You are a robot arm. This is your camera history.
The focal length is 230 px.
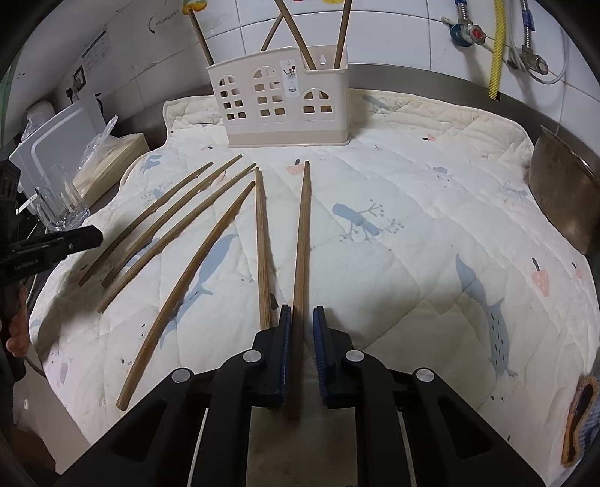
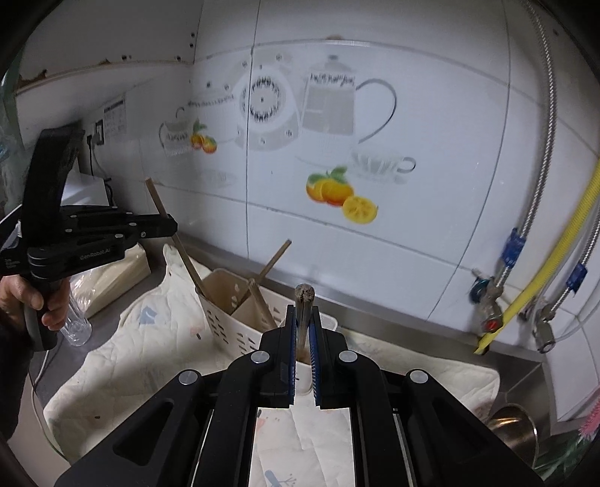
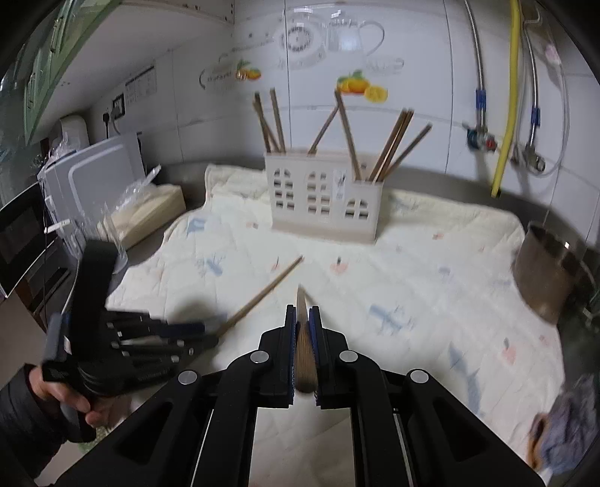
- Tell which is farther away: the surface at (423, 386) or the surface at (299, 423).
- It would be the surface at (299, 423).
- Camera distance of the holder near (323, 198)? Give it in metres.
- Roughly 0.355 m.
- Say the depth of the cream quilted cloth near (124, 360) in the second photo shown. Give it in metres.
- 0.305 m, roughly.
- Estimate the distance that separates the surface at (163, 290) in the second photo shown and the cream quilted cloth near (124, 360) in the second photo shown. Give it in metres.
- Best guess: 0.189 m.
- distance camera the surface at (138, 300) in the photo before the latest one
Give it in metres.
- Its depth is about 0.402 m.
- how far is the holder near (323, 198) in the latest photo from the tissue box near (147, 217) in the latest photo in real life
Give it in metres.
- Estimated: 0.401 m.
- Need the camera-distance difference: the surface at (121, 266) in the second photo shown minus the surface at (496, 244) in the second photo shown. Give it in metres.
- That's about 0.221 m.
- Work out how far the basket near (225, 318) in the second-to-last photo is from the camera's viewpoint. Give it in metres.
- Approximately 0.281 m.
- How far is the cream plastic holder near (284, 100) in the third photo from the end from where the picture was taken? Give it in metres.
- That's 0.249 m.
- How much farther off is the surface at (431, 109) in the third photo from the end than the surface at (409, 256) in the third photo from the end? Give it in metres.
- Looks like 0.127 m.
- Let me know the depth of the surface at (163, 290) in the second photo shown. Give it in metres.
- The depth is 0.453 m.
